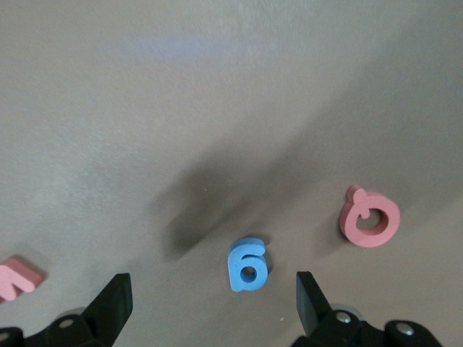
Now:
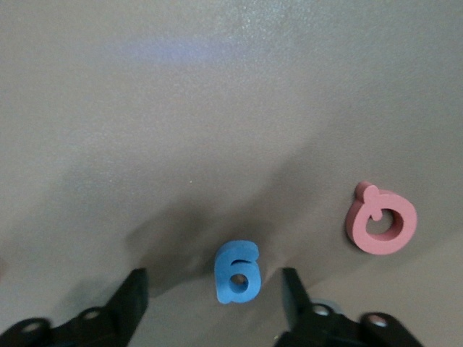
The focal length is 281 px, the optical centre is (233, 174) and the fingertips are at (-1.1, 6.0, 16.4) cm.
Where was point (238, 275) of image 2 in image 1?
[248, 268]
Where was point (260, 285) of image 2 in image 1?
[266, 275]
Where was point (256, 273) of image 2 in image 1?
[263, 266]
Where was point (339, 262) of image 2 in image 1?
[334, 252]
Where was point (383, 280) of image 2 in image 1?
[372, 268]
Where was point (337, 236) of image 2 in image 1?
[331, 231]
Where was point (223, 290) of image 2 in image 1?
[236, 280]
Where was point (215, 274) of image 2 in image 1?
[228, 267]
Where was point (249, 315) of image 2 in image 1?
[257, 300]
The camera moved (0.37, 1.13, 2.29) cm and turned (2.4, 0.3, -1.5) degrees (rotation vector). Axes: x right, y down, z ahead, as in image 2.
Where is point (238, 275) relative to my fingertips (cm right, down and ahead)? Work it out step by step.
Same point in image 1: (248, 268)
Lens distortion: small
With the camera's turn undone = (248, 268) rotated by (-2.4, -0.3, 1.5) degrees = (244, 282)
Parallax in y = 282 − 275 = 7 px, too small to triangulate
Depth by eye ≈ 15.0 cm
Right of the camera = (x − centre x) × depth ÷ focal length = (238 − 233) × 15.0 ÷ 281 = 0.3 cm
Down from the camera = (y − centre y) × depth ÷ focal length = (275 − 174) × 15.0 ÷ 281 = 5.4 cm
From the fingertips = (right, down, depth) − fingertips = (0.3, 5.4, 15.0) − (-1.1, 6.0, 16.4) = (1.4, -0.6, -1.4) cm
Would the fingertips close on that exact spot? yes
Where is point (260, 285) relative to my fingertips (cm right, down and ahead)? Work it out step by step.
Same point in image 1: (266, 275)
Lens distortion: small
With the camera's turn undone = (266, 275) rotated by (-2.4, -0.3, 1.5) degrees = (262, 289)
Parallax in y = 289 − 285 = 4 px, too small to triangulate
Depth by eye ≈ 14.5 cm
Right of the camera = (x − centre x) × depth ÷ focal length = (260 − 233) × 14.5 ÷ 281 = 1.4 cm
Down from the camera = (y − centre y) × depth ÷ focal length = (285 − 174) × 14.5 ÷ 281 = 5.7 cm
From the fingertips = (right, down, depth) − fingertips = (1.4, 5.7, 14.5) − (-1.1, 6.0, 16.4) = (2.5, -0.3, -1.9) cm
Would the fingertips close on that exact spot? maybe
